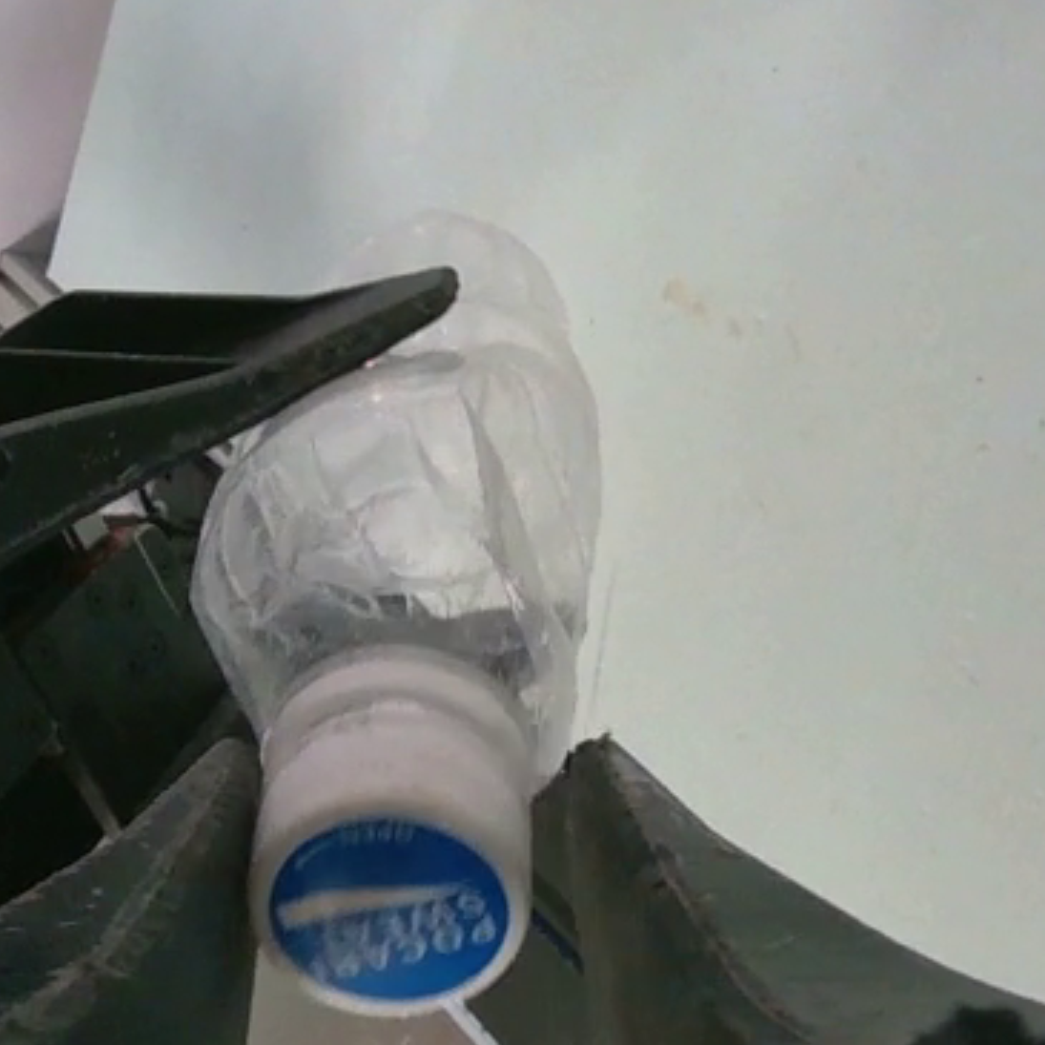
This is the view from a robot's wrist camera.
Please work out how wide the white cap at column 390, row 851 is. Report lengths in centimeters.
I'd put it at 2.7 cm.
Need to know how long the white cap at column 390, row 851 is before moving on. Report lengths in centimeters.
3.8 cm, roughly.
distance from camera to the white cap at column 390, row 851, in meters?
Close to 0.119 m.
